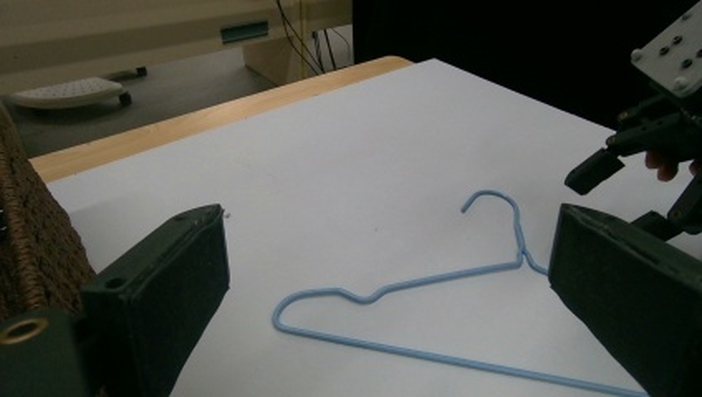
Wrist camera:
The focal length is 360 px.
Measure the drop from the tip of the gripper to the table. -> The tips are 0.164 metres up.
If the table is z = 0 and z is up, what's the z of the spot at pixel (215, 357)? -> Its height is 0.000 metres.
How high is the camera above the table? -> The camera is at 0.244 metres.
